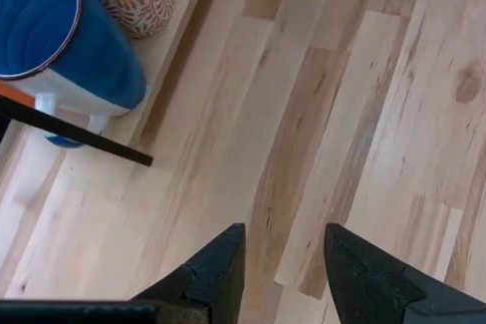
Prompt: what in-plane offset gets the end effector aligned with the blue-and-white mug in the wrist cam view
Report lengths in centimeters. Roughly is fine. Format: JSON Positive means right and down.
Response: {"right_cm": -18, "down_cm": -7}

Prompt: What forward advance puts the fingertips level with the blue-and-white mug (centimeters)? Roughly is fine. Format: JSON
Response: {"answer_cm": 17}

